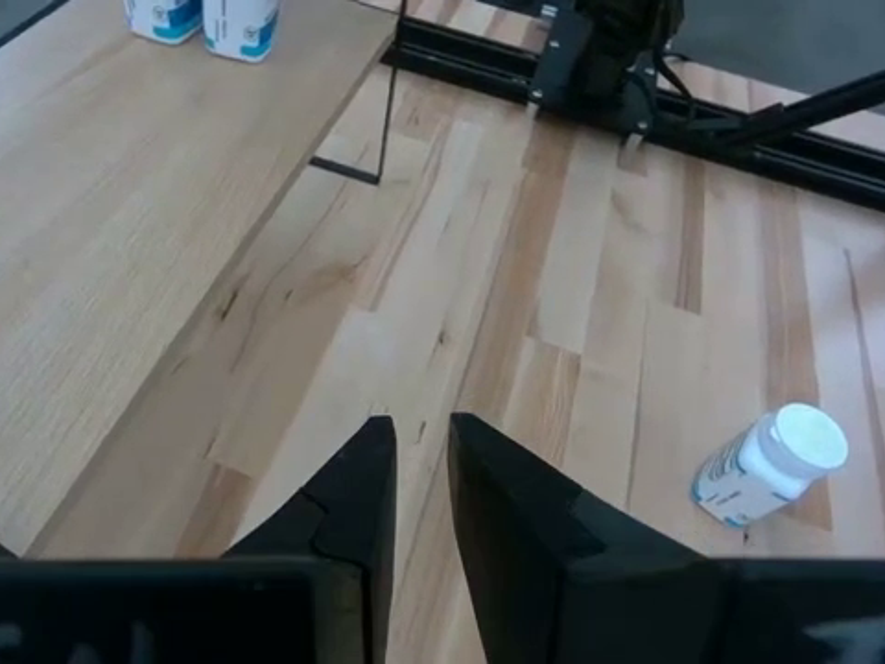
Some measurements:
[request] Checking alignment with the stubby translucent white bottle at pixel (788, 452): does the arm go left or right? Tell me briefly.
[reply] Right for the stubby translucent white bottle at pixel (788, 452).
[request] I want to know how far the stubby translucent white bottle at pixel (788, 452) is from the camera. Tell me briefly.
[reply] Maybe 12.6 inches.
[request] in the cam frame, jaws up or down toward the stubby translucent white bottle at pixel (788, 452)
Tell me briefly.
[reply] Down.
